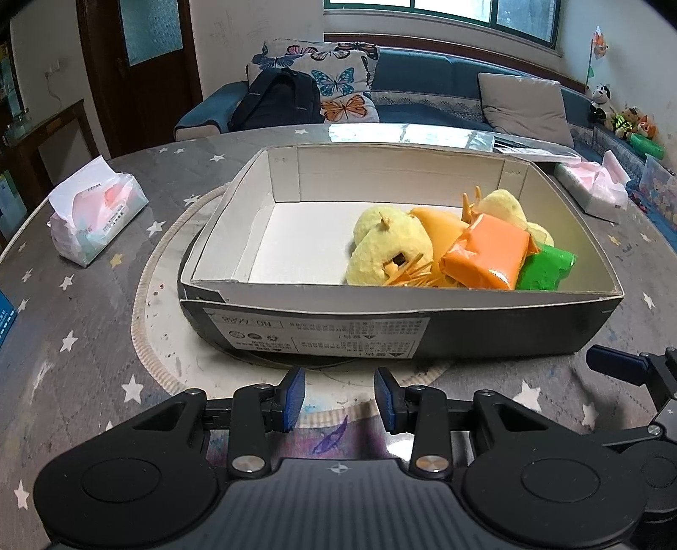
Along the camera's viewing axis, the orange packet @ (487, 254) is 6.7 in out.
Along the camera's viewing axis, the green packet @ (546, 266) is 7.2 in out.
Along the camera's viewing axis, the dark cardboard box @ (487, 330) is 6.4 in out.
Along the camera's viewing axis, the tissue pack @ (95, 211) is 10.8 in out.
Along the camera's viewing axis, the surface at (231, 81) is 60.0 in out.
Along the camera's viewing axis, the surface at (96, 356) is 8.0 in out.
